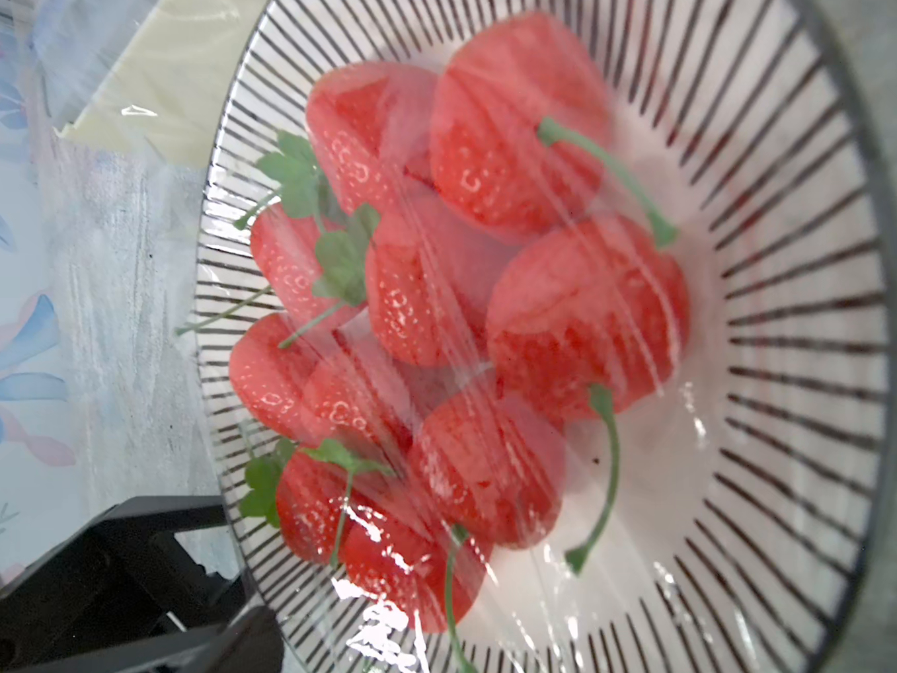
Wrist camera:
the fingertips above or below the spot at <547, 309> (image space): below
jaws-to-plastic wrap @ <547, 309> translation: right 0.8 centimeters, up 6.0 centimeters, forward 2.1 centimeters
